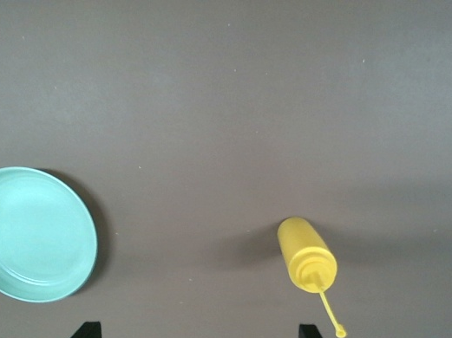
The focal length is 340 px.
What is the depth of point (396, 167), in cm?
43.6
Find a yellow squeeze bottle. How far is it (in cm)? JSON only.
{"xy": [311, 262], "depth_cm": 32.5}
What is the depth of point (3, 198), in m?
0.47
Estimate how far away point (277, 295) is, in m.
0.49
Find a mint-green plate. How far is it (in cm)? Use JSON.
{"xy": [27, 231], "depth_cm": 48.6}
